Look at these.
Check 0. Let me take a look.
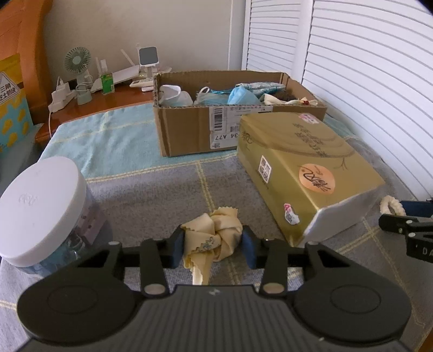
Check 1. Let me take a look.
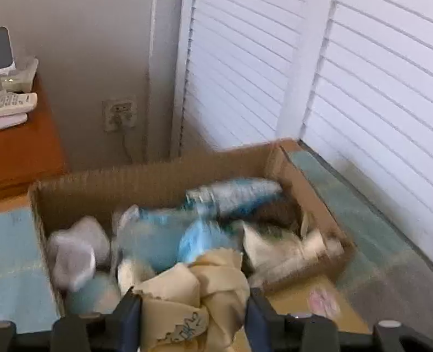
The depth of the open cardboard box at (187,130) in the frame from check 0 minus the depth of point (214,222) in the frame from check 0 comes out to 3.0 inches.
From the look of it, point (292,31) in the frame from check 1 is 22.7 inches from the camera.
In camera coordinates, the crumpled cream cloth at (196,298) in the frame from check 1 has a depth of 5.4 inches.
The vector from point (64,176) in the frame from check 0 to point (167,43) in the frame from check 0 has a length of 33.1 inches.
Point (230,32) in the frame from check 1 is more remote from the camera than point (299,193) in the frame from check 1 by 14.6 inches.
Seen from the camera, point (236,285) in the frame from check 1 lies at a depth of 5.5 inches.
